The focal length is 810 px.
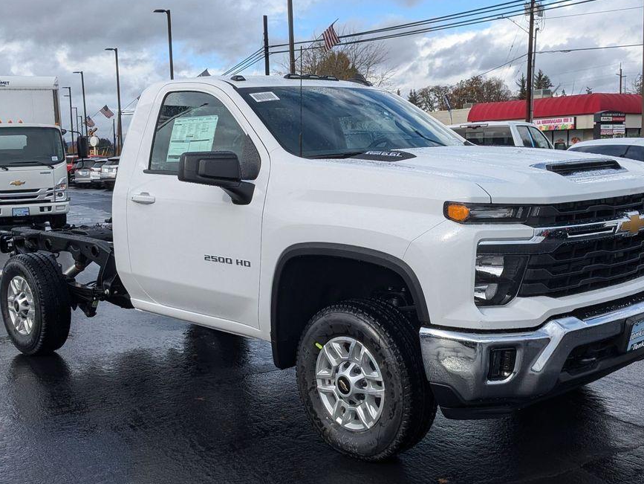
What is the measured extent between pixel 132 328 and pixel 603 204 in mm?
5136

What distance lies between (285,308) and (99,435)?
1398 millimetres

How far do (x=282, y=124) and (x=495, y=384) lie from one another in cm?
206

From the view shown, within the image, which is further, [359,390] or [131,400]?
[131,400]

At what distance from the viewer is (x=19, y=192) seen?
17.4 m

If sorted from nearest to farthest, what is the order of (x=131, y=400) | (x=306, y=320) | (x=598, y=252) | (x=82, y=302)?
(x=598, y=252), (x=306, y=320), (x=131, y=400), (x=82, y=302)

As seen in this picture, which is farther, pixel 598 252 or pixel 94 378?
pixel 94 378

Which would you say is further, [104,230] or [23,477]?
[104,230]

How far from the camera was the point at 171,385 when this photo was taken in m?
5.84

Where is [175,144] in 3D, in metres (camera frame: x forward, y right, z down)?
(5.37, -0.96, -0.64)

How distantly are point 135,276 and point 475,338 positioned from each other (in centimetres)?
282

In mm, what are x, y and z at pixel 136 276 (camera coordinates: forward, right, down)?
(5598, -1274, 235)

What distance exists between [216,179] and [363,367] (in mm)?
1311

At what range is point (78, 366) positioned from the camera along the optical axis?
6422mm

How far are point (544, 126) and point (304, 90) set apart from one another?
54265 mm

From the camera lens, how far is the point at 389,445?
4.01 m

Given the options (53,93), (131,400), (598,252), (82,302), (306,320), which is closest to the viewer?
(598,252)

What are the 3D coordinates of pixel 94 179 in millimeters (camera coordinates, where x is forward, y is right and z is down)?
(40876, -11353, -3115)

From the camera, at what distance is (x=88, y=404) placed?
547 cm

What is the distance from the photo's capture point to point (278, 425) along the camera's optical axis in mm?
4914

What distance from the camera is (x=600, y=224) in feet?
12.6

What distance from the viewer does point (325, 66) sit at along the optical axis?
142 ft

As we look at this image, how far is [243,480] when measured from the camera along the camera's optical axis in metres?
4.13
